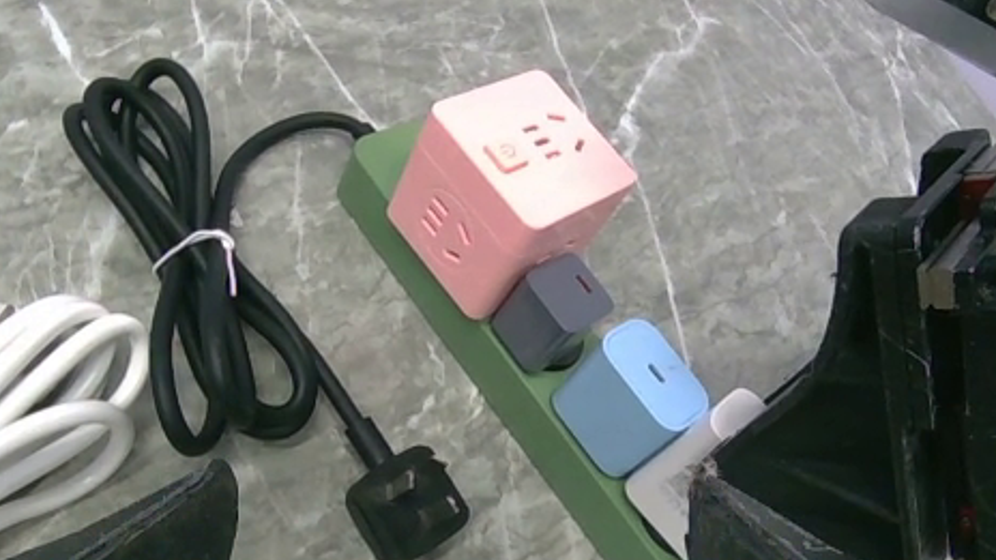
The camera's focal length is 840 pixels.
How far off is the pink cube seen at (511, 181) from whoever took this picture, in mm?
286 mm
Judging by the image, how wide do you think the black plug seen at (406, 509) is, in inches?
1.4 in
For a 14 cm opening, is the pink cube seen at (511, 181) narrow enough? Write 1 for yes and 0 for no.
1
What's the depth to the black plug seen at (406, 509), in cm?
29.1 cm
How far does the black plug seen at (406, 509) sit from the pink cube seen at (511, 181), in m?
0.118 m
